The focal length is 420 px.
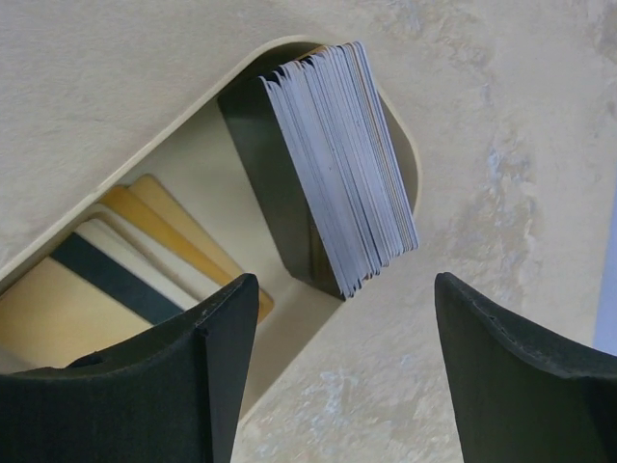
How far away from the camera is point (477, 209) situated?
0.27 m

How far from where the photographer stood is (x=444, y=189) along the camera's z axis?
252 millimetres

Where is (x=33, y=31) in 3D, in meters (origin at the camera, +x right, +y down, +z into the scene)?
(-0.098, -0.072, 0.160)

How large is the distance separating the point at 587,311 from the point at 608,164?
0.421ft

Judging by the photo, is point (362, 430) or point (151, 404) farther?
point (362, 430)

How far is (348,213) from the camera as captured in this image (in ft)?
0.51

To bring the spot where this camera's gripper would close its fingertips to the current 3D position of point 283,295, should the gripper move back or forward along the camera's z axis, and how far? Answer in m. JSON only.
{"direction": "forward", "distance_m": 0.062}

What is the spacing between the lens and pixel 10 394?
0.05 m

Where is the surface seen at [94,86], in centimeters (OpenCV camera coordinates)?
(-8.2, -5.6, 17.0)

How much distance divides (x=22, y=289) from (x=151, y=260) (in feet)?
0.15

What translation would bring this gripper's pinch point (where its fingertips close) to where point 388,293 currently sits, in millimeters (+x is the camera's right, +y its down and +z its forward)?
(35, 19, 98)

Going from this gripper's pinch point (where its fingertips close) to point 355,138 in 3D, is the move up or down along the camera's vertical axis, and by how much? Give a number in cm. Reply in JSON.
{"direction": "up", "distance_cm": 5.1}

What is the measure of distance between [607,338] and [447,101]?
0.29m

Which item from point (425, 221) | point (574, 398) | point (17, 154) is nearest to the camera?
point (574, 398)

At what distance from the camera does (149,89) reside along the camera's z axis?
0.585 ft

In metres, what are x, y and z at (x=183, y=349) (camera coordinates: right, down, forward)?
(-0.024, 0.023, 0.084)

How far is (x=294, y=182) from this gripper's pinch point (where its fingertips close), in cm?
4.0

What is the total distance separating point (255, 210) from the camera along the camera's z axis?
0.669 ft

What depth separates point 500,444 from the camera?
0.08 m

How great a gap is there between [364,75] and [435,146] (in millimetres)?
109

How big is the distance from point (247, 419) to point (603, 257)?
324mm

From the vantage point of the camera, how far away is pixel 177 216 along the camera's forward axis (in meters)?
0.19

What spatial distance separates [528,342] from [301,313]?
142mm

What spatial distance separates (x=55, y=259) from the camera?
0.17 metres

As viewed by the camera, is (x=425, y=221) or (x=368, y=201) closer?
(x=368, y=201)

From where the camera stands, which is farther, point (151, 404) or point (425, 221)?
point (425, 221)

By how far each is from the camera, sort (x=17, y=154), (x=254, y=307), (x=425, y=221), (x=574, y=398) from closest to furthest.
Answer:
1. (x=574, y=398)
2. (x=254, y=307)
3. (x=17, y=154)
4. (x=425, y=221)
